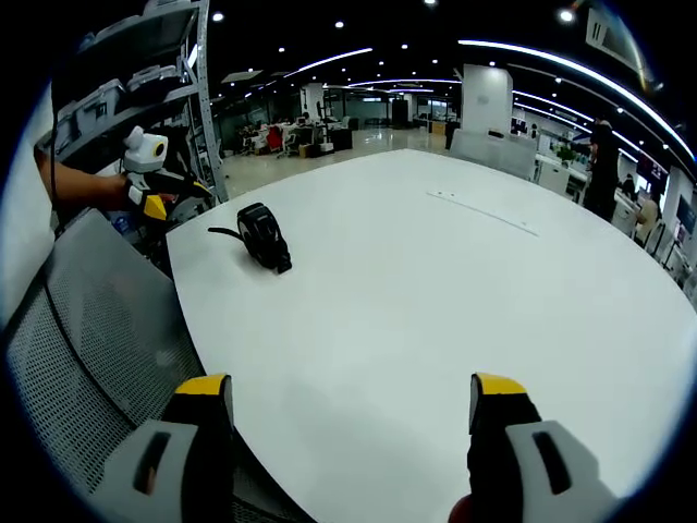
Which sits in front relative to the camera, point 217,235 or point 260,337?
Point 260,337
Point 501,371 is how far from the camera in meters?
0.180 m
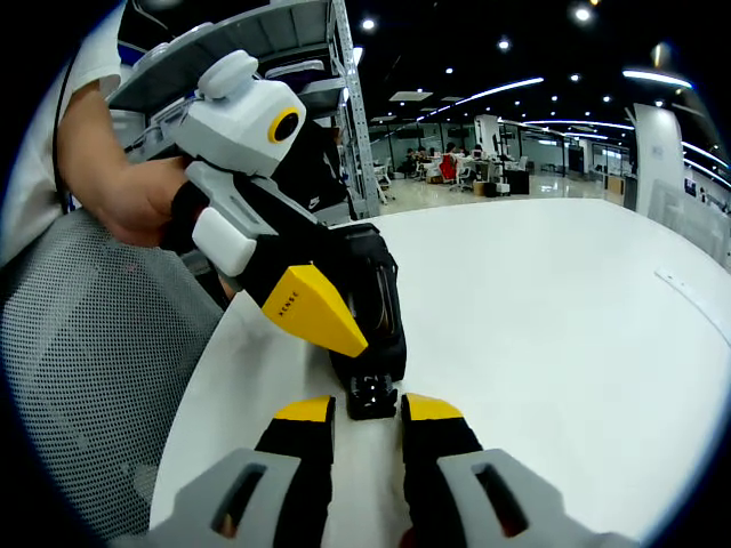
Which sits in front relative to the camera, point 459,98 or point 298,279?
Point 298,279
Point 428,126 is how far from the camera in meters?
5.144 m
